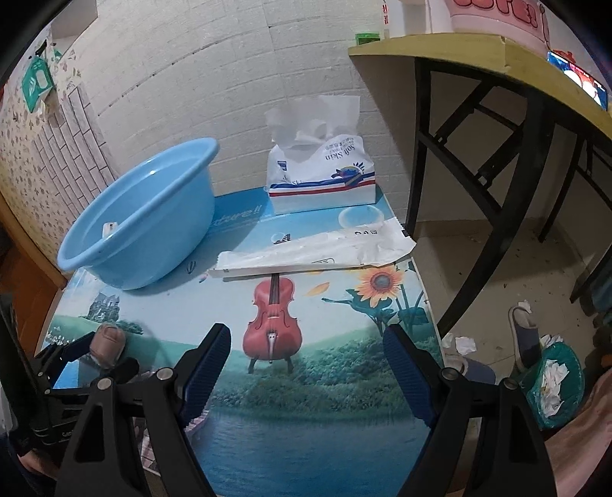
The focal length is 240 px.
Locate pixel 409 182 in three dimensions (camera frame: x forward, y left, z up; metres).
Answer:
(0.732, -0.358, 0.282)

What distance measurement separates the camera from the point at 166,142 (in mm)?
609

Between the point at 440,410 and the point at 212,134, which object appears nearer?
the point at 440,410

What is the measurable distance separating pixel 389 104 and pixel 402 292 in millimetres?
621

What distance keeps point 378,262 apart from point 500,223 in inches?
9.45

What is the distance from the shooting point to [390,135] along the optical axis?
60.9 cm

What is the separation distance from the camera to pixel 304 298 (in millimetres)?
189

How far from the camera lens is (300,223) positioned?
0.25m

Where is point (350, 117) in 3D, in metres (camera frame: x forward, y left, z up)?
(0.213, -0.046, 0.154)

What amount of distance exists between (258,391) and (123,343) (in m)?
0.15

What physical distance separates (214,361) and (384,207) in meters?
0.23

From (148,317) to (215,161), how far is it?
0.64 m

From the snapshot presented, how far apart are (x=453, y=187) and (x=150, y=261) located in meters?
0.93

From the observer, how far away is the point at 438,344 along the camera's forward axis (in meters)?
0.14

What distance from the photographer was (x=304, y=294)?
191 mm

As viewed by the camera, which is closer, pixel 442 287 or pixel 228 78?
pixel 228 78

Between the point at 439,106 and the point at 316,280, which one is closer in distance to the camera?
the point at 316,280

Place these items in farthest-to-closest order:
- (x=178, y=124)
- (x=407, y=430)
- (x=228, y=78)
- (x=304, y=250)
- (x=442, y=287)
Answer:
(x=442, y=287), (x=178, y=124), (x=228, y=78), (x=304, y=250), (x=407, y=430)

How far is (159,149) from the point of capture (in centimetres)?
62.5

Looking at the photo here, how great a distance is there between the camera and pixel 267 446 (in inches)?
4.47

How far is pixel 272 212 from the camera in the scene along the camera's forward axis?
0.28 metres

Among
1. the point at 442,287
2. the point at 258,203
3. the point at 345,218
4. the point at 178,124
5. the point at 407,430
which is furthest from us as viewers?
the point at 442,287

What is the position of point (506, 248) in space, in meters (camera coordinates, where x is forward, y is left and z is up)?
(0.272, -0.318, 0.023)
